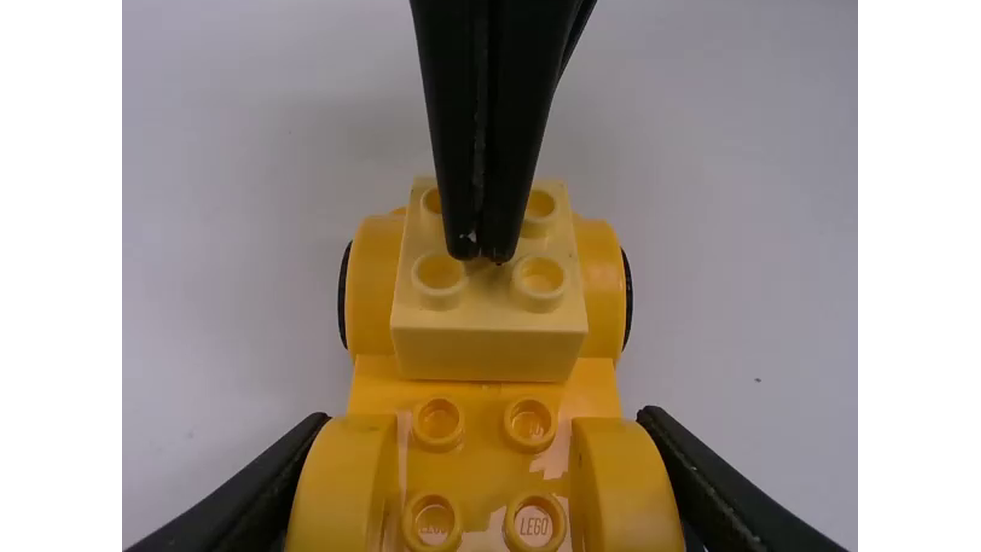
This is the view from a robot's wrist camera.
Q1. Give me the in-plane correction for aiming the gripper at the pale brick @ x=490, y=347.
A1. 0.001 metres right; 0.024 metres up

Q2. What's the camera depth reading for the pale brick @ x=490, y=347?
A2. 0.081 metres

